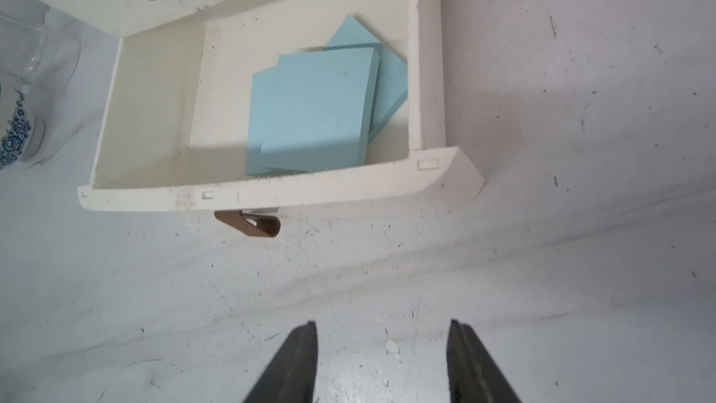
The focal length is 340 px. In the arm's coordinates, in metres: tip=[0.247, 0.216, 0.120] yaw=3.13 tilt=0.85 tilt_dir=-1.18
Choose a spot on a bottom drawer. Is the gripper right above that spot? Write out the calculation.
Bottom drawer: pixel (170, 154)
Spot straight below the gripper: (460, 305)
Gap right in the image ≈ -0.231 m
Gap up in the image ≈ 0.101 m
Image right, in the arm's axes = (cos(yaw), sin(yaw)) = (cos(3.13), sin(3.13)) = (-1.000, 0.012)
Image up, in the arm's axes = (-sin(yaw), cos(yaw)) = (-0.012, -1.000)
Move = gap right * image right + gap up * image up = -0.231 * (-1.000, 0.012) + 0.101 * (-0.012, -1.000) = (0.230, -0.104) m
New position = tip + move = (0.247, 0.216) + (0.230, -0.104) = (0.477, 0.112) m
Distance to move = sqrt(0.230^2 + (-0.104)^2) = 0.252 m
Lined up (within 0.02 m)? 0.252 >= 0.02, so no
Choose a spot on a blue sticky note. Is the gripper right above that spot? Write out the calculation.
Blue sticky note: pixel (318, 114)
Spot straight below the gripper: (460, 305)
Gap right in the image ≈ -0.082 m
Gap up in the image ≈ 0.110 m
Image right, in the arm's axes = (cos(yaw), sin(yaw)) = (cos(3.13), sin(3.13)) = (-1.000, 0.012)
Image up, in the arm's axes = (-sin(yaw), cos(yaw)) = (-0.012, -1.000)
Move = gap right * image right + gap up * image up = -0.082 * (-1.000, 0.012) + 0.110 * (-0.012, -1.000) = (0.081, -0.111) m
New position = tip + move = (0.247, 0.216) + (0.081, -0.111) = (0.328, 0.105) m
Distance to move = sqrt(0.081^2 + (-0.111)^2) = 0.137 m
Lined up (within 0.02 m)? 0.137 >= 0.02, so no
